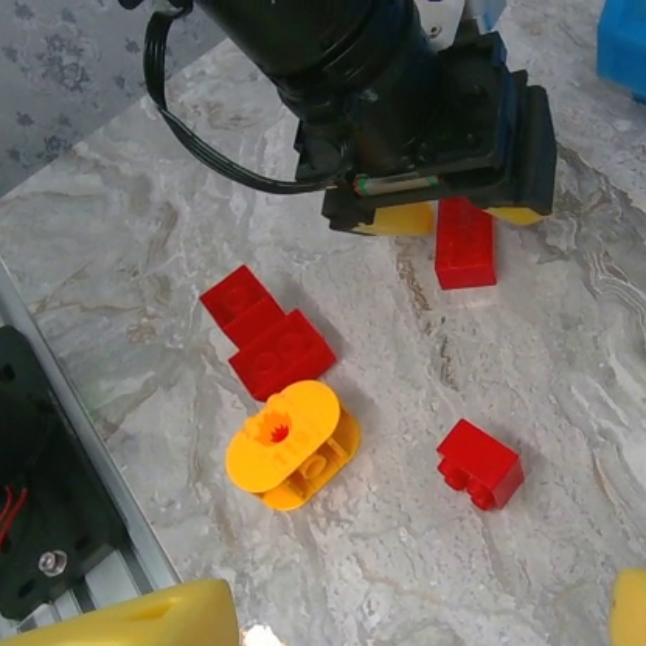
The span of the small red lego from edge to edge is 4.1 cm.
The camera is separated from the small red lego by 25.9 cm.
